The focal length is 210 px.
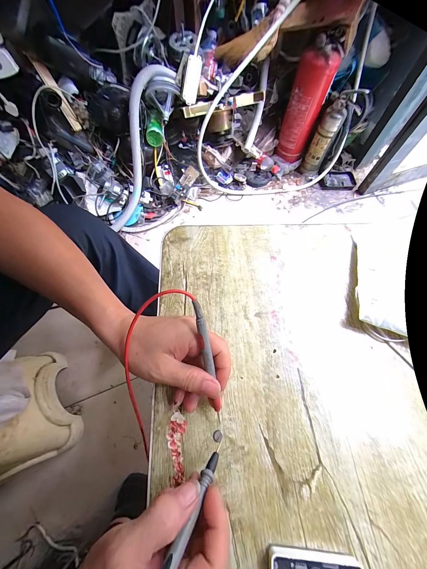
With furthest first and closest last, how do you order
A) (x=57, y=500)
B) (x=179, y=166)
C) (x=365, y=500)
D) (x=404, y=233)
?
1. (x=404, y=233)
2. (x=179, y=166)
3. (x=57, y=500)
4. (x=365, y=500)

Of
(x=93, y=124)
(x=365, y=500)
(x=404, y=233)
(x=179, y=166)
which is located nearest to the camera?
(x=365, y=500)

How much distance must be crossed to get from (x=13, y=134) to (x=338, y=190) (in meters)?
1.417

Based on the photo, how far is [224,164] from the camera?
1.051m

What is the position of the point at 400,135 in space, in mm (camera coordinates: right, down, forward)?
(743, -593, 854)

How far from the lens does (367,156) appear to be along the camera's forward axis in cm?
112.9

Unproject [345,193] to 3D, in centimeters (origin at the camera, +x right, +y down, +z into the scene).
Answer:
(67.7, -46.7, 109.7)

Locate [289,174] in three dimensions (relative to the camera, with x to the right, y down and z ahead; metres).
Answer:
(0.401, -0.580, 1.135)

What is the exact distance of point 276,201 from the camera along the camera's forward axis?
106.6cm

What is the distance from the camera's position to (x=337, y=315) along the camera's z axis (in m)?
0.323

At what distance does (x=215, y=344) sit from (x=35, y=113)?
1082 millimetres

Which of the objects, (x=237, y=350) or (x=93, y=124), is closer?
(x=237, y=350)

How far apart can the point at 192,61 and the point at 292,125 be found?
1.606 feet

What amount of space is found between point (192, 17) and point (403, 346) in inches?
52.92

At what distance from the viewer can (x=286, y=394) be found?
273 millimetres

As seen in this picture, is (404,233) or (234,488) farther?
(404,233)

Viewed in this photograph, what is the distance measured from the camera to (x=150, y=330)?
22.4cm

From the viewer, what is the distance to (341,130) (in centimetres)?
96.2

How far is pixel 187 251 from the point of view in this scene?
1.194 ft

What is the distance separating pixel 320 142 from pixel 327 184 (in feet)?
0.640

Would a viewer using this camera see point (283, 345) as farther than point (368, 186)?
No

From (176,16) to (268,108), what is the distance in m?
0.477

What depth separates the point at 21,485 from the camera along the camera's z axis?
589mm
